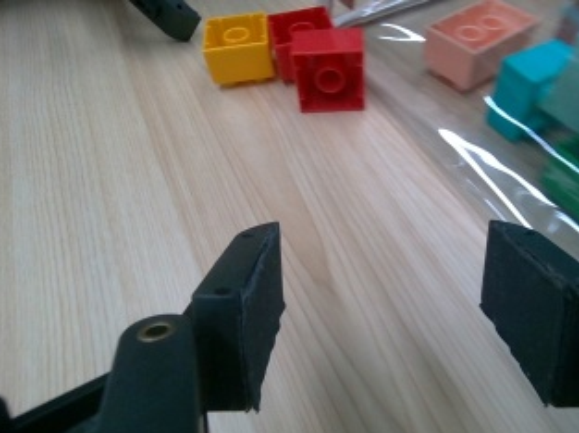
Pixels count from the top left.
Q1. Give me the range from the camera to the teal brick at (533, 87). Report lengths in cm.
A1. 15.3 cm

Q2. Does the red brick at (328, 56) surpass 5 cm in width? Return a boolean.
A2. false

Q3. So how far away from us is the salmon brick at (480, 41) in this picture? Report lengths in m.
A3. 0.186 m

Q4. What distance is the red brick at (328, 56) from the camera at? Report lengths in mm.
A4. 171 mm

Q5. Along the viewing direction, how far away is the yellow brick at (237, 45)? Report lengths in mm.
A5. 191 mm

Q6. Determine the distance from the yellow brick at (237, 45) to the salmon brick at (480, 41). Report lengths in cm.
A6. 11.4 cm

